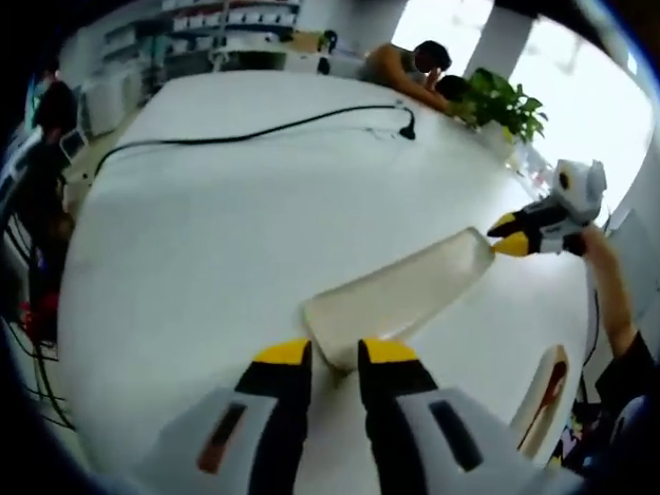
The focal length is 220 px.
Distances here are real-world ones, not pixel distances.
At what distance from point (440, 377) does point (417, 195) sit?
0.685ft

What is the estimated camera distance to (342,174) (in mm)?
241

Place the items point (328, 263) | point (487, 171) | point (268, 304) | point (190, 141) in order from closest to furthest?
point (268, 304)
point (328, 263)
point (190, 141)
point (487, 171)

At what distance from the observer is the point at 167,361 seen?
3.64 inches

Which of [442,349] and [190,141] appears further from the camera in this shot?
[190,141]

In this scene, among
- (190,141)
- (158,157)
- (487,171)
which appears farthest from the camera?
(487,171)

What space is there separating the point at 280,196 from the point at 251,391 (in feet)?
0.543

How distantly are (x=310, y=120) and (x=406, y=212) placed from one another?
17.9 centimetres

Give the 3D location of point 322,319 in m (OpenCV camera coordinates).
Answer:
(-0.005, 0.046, 0.136)

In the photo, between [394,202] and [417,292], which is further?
[394,202]

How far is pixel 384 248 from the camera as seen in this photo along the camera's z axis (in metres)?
0.187

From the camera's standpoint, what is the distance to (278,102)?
0.360 m

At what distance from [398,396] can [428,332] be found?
3.85 inches

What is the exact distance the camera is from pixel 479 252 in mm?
220

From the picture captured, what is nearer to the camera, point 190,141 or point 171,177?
point 171,177

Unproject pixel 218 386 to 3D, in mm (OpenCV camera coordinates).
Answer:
(-64, 79, 95)

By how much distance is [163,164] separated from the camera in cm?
18.8

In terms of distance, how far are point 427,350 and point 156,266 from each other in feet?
0.681

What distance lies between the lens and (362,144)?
310 millimetres

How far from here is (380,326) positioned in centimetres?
14.1

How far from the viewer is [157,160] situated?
0.621 feet

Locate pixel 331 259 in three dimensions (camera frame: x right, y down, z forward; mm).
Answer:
(1, 9, 168)
